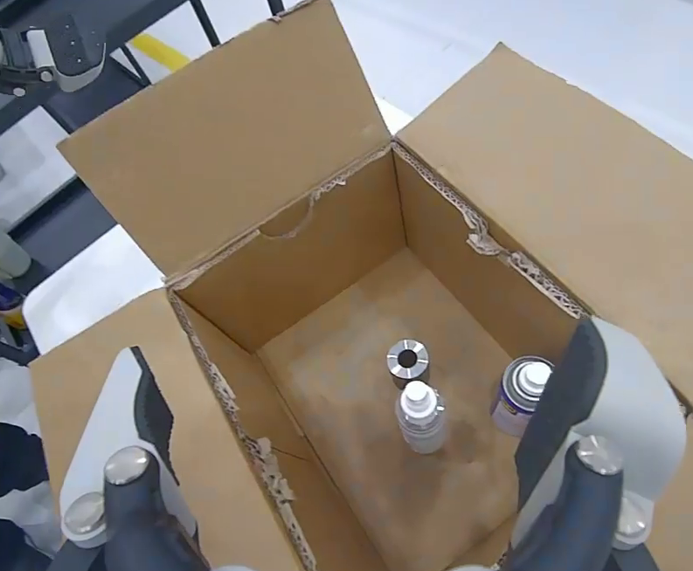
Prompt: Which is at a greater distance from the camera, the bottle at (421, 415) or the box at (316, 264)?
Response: the box

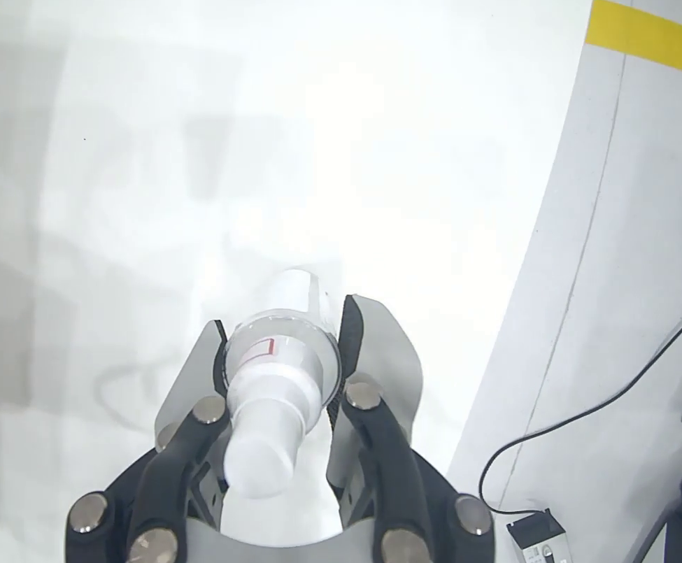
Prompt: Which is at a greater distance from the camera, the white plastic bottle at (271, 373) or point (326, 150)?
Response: point (326, 150)

